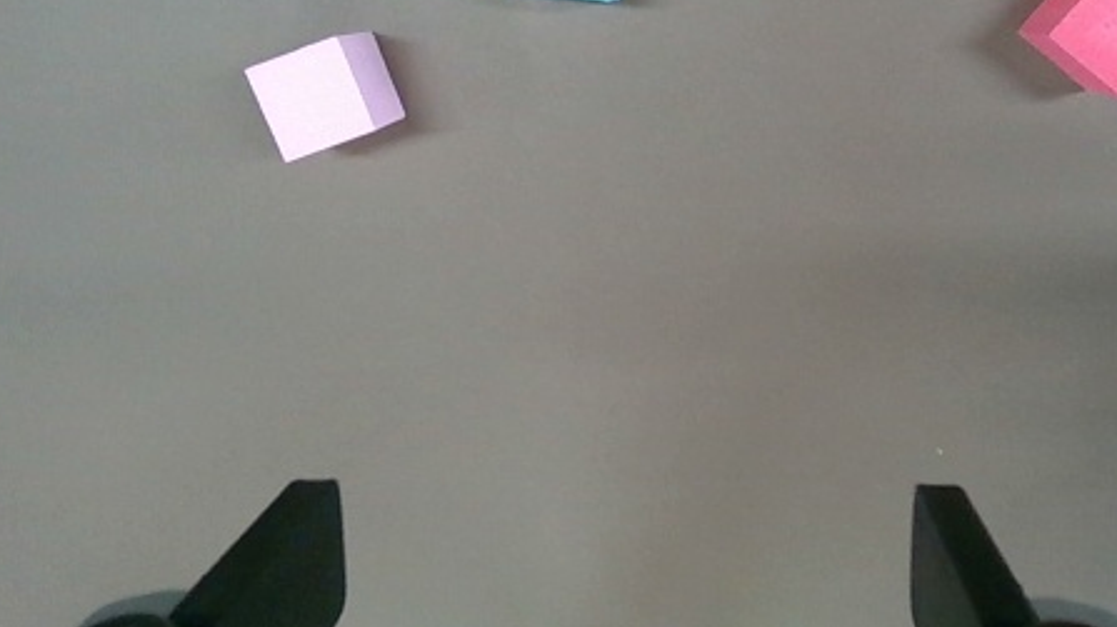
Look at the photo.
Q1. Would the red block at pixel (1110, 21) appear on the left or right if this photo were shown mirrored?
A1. left

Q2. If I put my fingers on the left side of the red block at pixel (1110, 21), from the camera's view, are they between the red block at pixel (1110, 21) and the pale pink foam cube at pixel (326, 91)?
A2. yes

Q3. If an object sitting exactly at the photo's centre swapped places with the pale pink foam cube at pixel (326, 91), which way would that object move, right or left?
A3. left

